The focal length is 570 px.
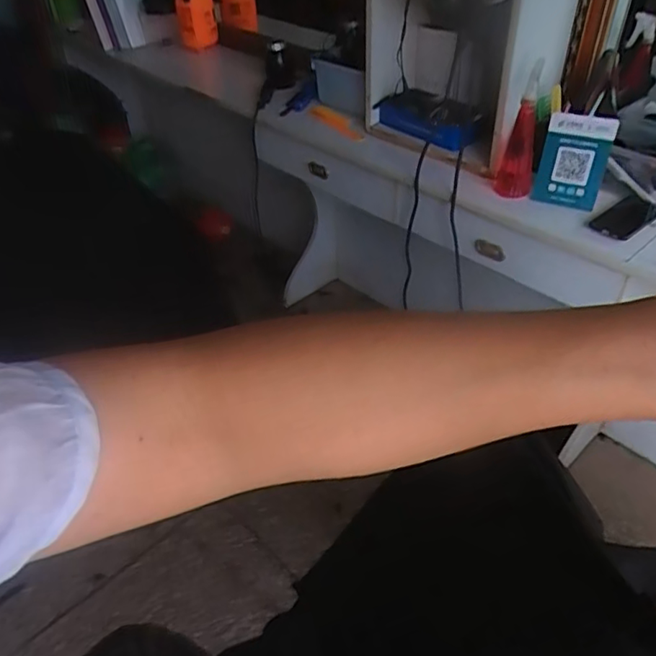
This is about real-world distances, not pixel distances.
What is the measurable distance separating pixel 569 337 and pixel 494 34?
1.10m

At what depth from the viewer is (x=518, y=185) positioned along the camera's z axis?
3.809 ft

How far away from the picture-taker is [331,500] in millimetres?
1451

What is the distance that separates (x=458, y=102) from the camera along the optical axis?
125.8 centimetres

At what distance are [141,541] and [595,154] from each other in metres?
1.34

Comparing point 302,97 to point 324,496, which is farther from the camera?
point 302,97

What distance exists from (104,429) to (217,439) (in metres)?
0.04

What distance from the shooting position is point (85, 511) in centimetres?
22.4

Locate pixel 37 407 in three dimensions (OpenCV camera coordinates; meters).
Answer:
(-0.101, 0.028, 0.198)

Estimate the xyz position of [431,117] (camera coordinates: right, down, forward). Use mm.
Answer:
(241, -492, 1334)

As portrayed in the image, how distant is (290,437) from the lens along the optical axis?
0.790 feet

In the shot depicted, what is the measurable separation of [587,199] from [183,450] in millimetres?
1083

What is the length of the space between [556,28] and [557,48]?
0.04 m

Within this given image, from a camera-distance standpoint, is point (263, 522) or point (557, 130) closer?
point (557, 130)

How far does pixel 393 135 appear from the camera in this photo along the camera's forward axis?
1320mm

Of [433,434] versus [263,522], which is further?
[263,522]

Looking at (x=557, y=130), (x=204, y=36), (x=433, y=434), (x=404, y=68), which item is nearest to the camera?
(x=433, y=434)

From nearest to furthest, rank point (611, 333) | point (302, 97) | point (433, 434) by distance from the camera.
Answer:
point (611, 333) → point (433, 434) → point (302, 97)

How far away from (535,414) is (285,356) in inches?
4.07

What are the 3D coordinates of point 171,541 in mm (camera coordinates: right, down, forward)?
(-382, 524, 1401)

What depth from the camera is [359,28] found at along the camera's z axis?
57.80 inches

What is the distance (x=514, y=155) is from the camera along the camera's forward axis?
1150 mm

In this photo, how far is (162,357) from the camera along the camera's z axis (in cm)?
24.4
